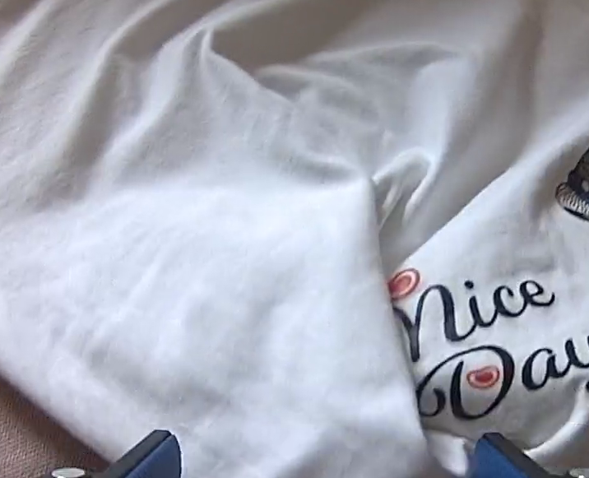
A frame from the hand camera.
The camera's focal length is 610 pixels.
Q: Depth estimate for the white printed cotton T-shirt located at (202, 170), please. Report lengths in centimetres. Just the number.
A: 23.0
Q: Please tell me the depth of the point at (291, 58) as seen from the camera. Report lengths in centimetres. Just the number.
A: 26.1
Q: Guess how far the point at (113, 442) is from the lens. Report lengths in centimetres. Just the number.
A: 18.2
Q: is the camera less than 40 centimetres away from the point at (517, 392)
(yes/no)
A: Yes
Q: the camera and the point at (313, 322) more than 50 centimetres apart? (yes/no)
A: No
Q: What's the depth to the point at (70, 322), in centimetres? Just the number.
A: 19.9
